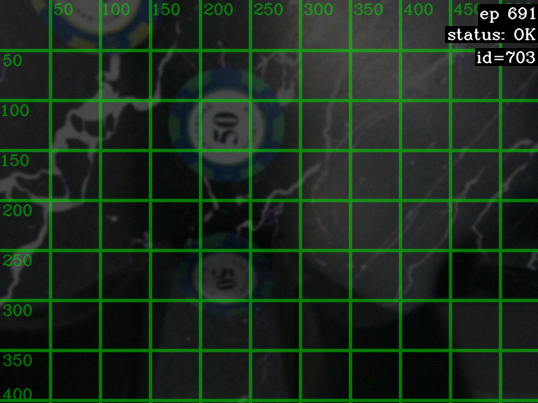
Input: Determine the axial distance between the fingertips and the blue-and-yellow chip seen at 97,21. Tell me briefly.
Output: Roughly 31 mm ahead of the tips.
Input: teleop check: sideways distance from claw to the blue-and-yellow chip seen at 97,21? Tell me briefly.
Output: 35 mm left, approximately.
